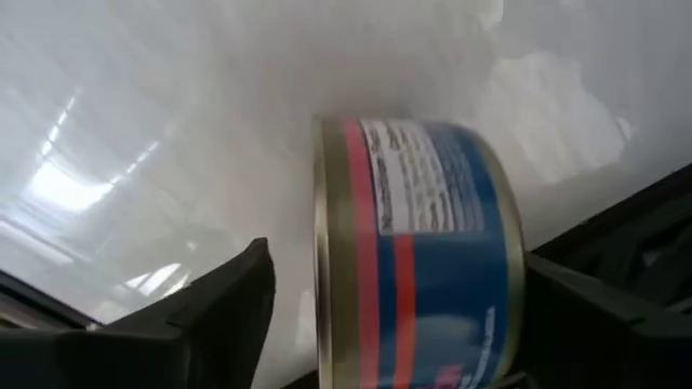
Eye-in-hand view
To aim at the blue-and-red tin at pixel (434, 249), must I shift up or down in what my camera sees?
up
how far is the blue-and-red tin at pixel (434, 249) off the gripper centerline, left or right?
right: 0.008 m
